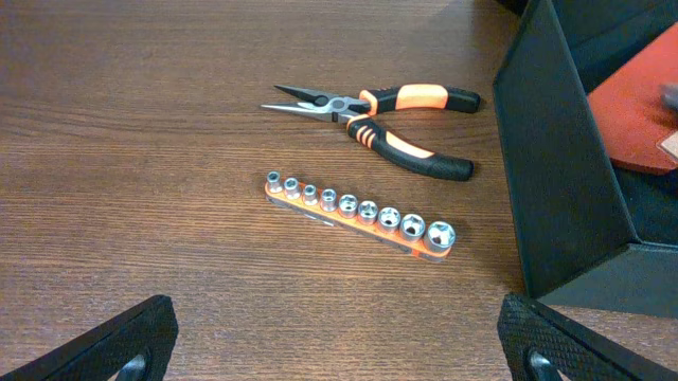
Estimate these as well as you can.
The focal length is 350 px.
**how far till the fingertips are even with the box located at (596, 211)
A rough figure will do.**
~5 centimeters

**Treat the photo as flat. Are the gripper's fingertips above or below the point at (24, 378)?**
above

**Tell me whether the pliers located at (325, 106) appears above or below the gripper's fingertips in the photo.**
above

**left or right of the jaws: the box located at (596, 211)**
right

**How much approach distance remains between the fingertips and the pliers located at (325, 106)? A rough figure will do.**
~19 centimeters

